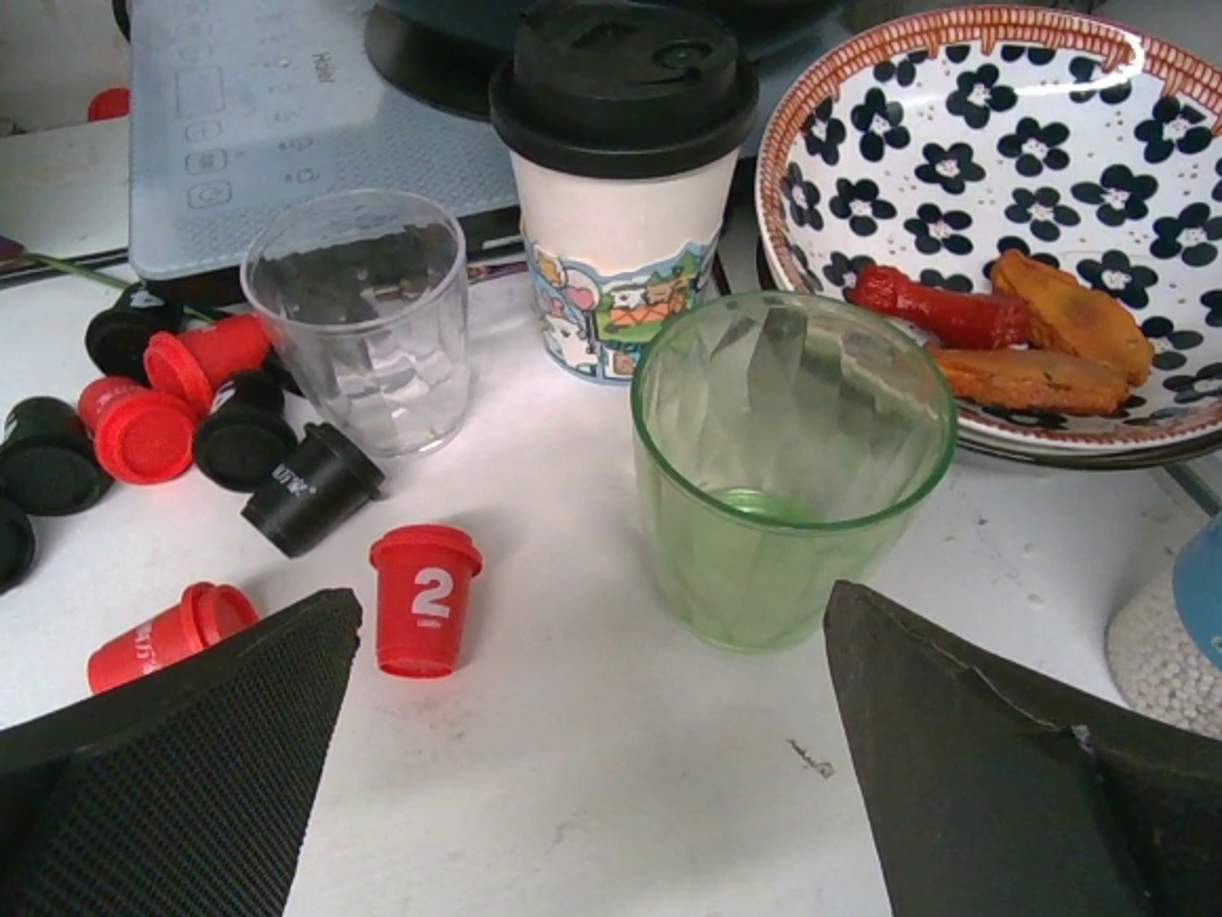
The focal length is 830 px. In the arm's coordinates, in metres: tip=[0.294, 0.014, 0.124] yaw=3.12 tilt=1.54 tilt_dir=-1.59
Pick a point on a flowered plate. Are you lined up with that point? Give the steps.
Flowered plate: at (953, 138)
Spot straight below the gripper: (593, 819)
Error right in the image: about 0.155 m
Error up in the image: about 0.262 m
Image right, in the arm's axes = (cos(yaw), sin(yaw)) = (cos(3.12), sin(3.12)) = (-1.000, 0.022)
Image up, in the arm's axes = (-sin(yaw), cos(yaw)) = (-0.022, -1.000)
Move = error right * image right + error up * image up = 0.155 * (-1.000, 0.022) + 0.262 * (-0.022, -1.000) = (-0.161, -0.259) m
New position = tip + move = (0.294, 0.014) + (-0.161, -0.259) = (0.133, -0.245) m
Distance to move = sqrt((-0.161)^2 + (-0.259)^2) = 0.305 m
Lined up (within 0.02 m)? 0.305 >= 0.02, so no
